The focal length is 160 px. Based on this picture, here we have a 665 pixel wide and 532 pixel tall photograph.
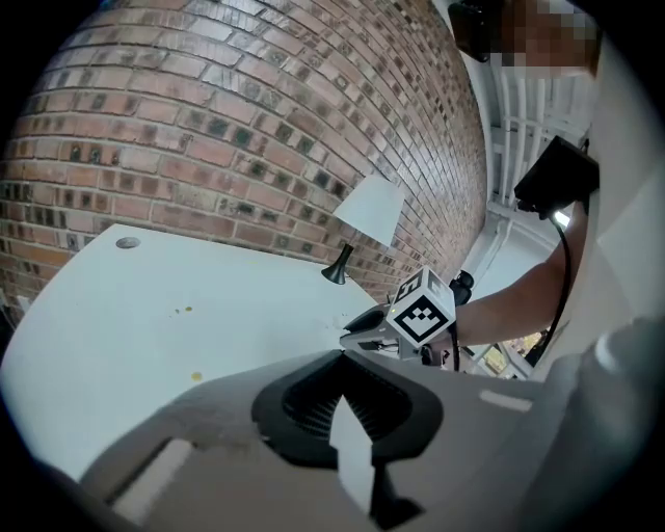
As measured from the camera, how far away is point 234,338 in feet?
0.626

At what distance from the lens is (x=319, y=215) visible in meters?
0.536

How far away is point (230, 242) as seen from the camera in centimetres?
41.5

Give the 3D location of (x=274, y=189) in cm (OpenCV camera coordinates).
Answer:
(-18.1, -23.5, 41.0)

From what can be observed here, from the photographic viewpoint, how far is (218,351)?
6.34 inches

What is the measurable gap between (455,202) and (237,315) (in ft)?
5.285

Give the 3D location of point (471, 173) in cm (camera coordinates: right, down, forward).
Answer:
(122.6, -89.5, 103.9)

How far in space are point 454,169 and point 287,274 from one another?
1297 millimetres

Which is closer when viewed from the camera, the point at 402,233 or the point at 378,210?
the point at 378,210

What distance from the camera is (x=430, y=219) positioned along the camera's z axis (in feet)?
3.252

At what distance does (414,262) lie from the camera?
1.183 m

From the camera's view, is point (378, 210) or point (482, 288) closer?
point (378, 210)

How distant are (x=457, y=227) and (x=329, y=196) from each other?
161.4cm

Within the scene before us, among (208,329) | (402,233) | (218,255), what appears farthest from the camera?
(402,233)

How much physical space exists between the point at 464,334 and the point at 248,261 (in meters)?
0.484

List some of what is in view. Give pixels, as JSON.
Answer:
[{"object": "brick wall", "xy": [208, 135]}]

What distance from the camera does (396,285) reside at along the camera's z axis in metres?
1.211

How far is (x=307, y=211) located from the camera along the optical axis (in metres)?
0.503
